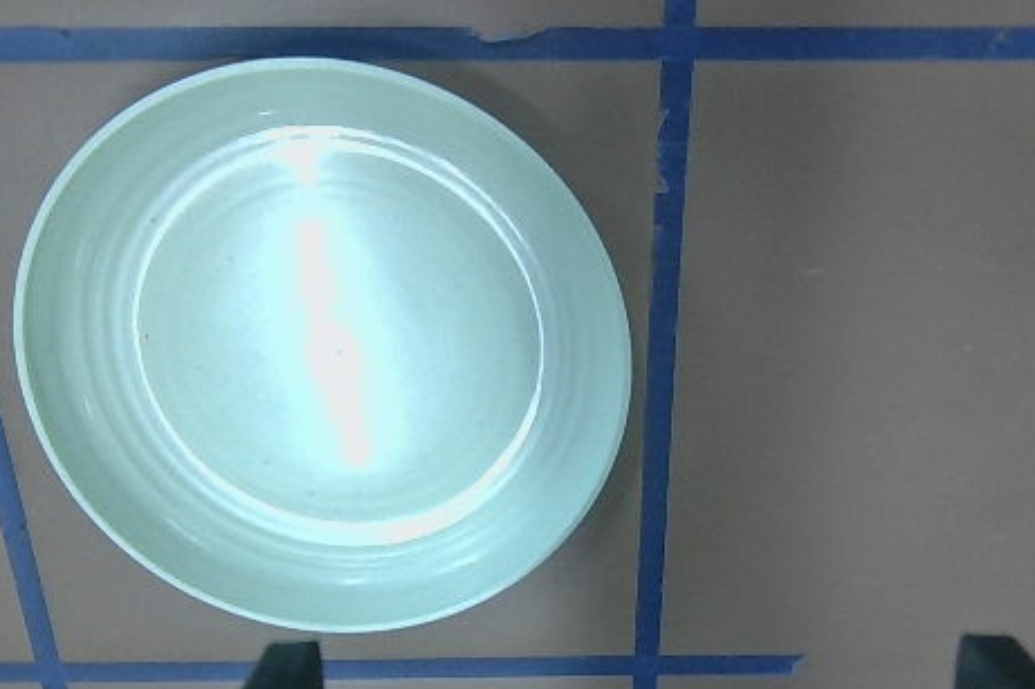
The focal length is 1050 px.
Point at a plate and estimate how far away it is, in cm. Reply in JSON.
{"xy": [322, 324], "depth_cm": 35.2}
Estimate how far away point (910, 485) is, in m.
0.39
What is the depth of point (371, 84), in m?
0.30
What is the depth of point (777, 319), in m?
0.36
